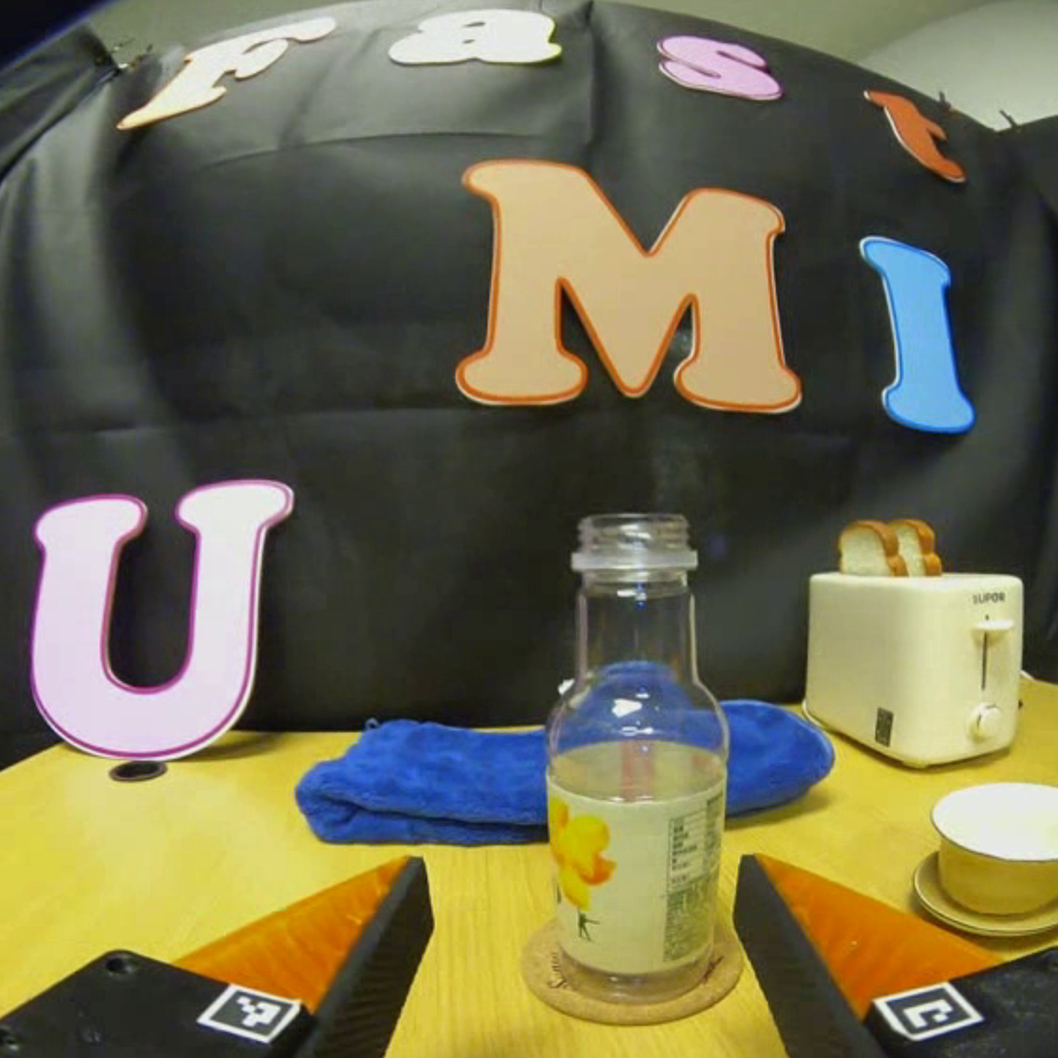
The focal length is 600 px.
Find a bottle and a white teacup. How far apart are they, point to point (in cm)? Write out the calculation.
Bottle: at (633, 729), depth ≈ 16.8 cm
White teacup: at (1026, 833), depth ≈ 20.0 cm
Gap in the image plane ≈ 19.9 cm
Depth gap = 20.0 − 16.8 = 3.2 cm
Straight-line distance = √(gap in the image plane² + depth gap²) = √(19.9² + 3.2²) = 20.2 cm
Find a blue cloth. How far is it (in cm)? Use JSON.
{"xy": [432, 785], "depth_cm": 34.6}
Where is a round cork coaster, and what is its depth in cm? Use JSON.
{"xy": [541, 968], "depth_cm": 20.2}
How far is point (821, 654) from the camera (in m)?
0.52
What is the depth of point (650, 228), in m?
0.54
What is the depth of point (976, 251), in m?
0.59
